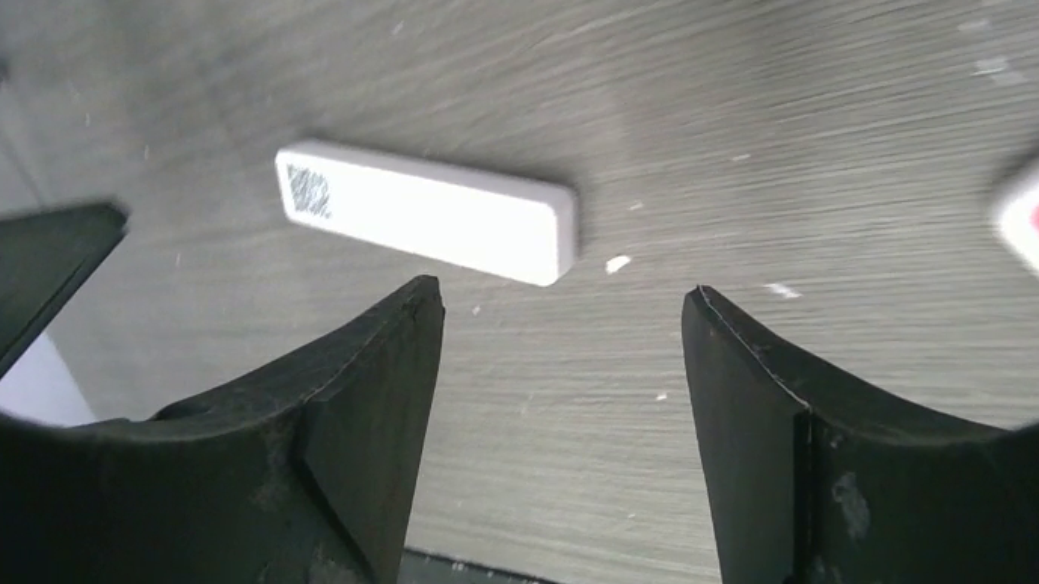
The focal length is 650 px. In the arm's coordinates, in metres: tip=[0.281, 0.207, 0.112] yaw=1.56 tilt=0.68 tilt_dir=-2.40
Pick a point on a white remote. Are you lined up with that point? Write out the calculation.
White remote: pixel (427, 228)
Spot straight below the gripper: (702, 176)
Gap right in the image ≈ -0.110 m
Gap up in the image ≈ -0.035 m
Image right, in the arm's axes = (cos(yaw), sin(yaw)) = (cos(1.56), sin(1.56)) = (0.011, 1.000)
Image up, in the arm's axes = (-sin(yaw), cos(yaw)) = (-1.000, 0.011)
Move = gap right × image right + gap up × image up = -0.110 × (0.011, 1.000) + (-0.035) × (-1.000, 0.011) = (0.034, -0.110) m
Target = tip + move = (0.281, 0.207) + (0.034, -0.110) = (0.315, 0.097) m
Length of the move = √(0.034² + (-0.110)²) = 0.115 m
Lined up (within 0.02 m)? 0.115 ≥ 0.02, so no
